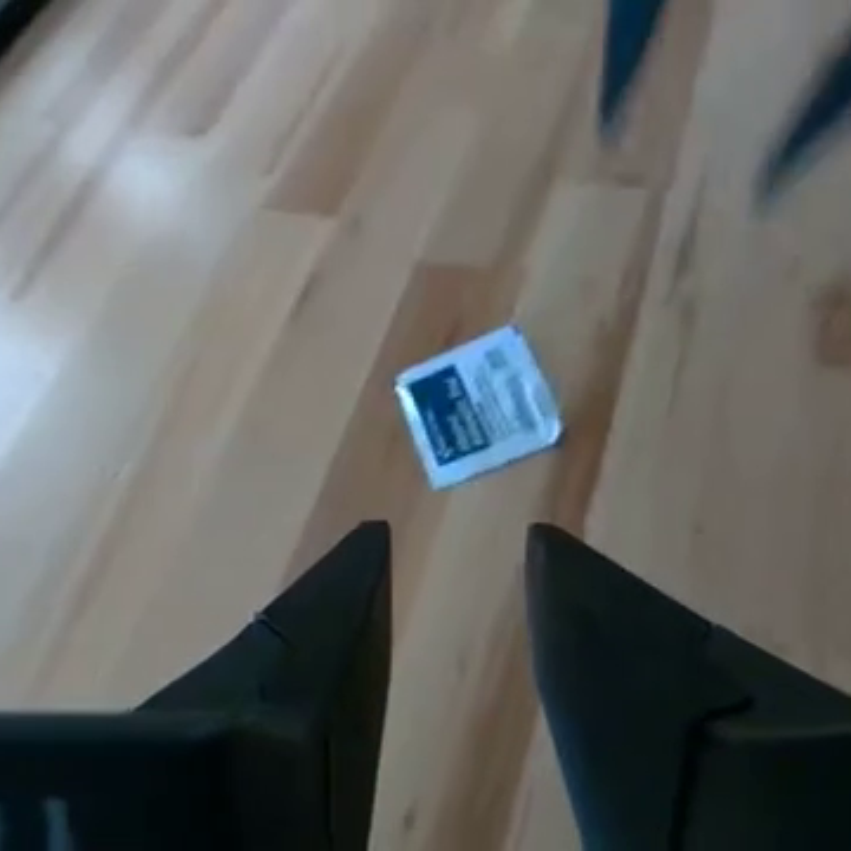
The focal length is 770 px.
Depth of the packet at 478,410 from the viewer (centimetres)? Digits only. 26
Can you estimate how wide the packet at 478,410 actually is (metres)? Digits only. 0.05
